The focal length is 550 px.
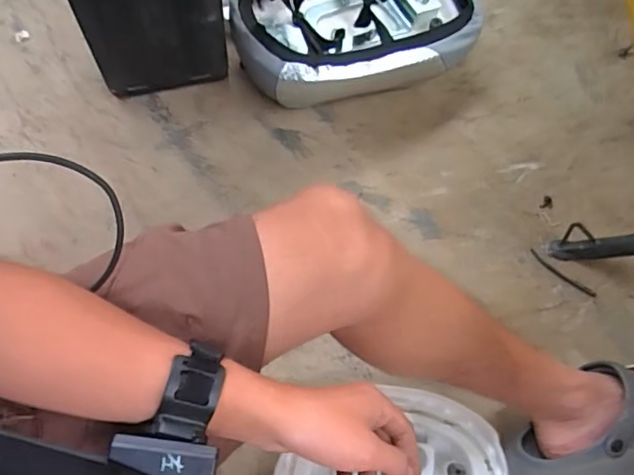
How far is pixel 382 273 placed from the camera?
0.461m

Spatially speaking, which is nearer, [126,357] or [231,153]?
[126,357]

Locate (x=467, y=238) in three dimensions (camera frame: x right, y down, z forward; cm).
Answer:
(21.2, 0.2, 77.7)

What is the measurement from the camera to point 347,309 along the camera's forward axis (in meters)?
0.452

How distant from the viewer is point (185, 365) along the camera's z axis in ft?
1.177

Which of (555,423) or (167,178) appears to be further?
(167,178)

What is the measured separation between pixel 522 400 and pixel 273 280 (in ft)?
1.108

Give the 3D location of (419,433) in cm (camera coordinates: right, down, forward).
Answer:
(12.4, 23.8, 65.9)

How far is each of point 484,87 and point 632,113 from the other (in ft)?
0.748

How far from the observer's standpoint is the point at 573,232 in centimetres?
76.7

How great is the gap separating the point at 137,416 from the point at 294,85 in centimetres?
52.2

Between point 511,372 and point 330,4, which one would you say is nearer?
point 511,372

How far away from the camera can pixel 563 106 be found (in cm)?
86.8

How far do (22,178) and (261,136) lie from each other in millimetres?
353

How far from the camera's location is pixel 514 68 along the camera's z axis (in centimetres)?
89.5

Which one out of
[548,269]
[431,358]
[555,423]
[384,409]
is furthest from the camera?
[548,269]

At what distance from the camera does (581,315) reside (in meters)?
0.737

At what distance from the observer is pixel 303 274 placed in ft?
1.394

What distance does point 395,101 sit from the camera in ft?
2.805

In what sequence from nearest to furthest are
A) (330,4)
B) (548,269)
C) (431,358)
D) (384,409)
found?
(384,409) < (431,358) < (548,269) < (330,4)

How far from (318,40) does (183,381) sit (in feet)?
1.917

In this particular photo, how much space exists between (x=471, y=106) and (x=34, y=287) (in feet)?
2.342

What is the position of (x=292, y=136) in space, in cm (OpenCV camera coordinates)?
(-3.7, -15.2, 83.3)
